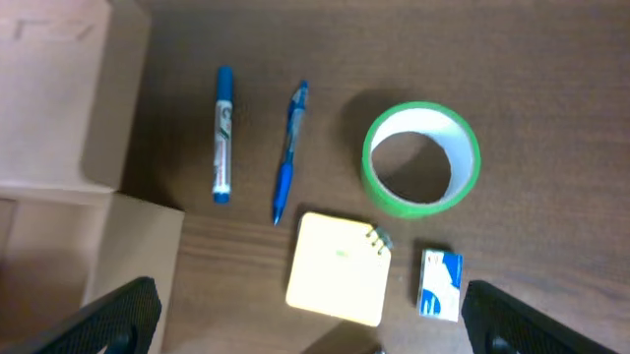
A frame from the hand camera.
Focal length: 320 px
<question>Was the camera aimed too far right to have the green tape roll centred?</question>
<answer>No</answer>
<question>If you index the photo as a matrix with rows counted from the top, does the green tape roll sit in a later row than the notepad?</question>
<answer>No</answer>
